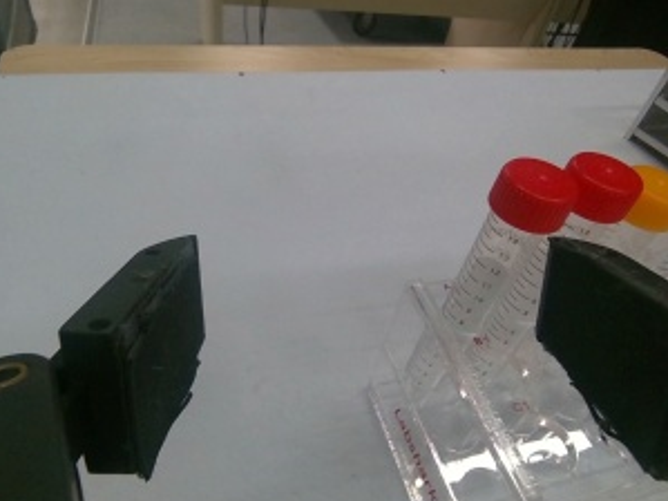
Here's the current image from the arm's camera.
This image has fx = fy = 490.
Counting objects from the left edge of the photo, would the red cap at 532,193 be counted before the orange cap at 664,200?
Yes.
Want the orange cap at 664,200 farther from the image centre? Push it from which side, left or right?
Left.
